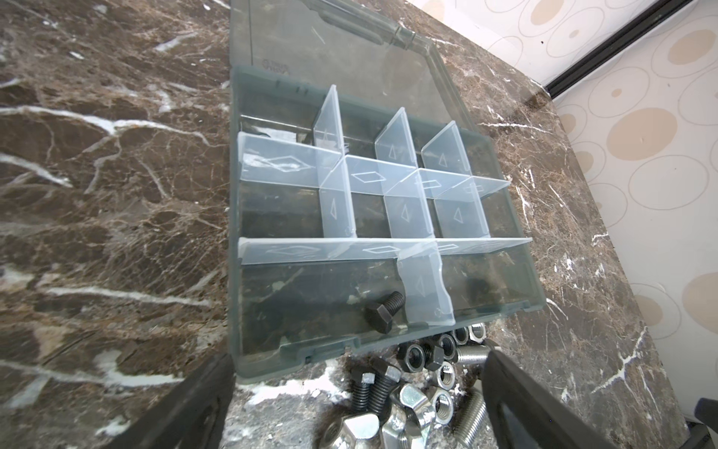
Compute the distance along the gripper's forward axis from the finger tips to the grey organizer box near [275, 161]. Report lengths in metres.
roughly 0.127 metres
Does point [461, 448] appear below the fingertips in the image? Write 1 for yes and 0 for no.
1
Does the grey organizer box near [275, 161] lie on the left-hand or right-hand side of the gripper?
left
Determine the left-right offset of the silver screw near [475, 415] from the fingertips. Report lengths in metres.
0.105 metres to the right
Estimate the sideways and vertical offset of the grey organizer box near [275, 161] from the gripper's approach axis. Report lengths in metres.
0.058 metres to the left, then 0.042 metres up
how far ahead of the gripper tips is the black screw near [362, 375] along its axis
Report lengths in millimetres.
roughly 57 millimetres
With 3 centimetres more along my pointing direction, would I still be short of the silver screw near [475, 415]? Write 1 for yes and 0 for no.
1
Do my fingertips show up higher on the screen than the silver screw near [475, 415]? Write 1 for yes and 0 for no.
1
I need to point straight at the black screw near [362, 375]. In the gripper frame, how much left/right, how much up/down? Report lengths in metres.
0.006 metres to the right, then 0.087 metres down
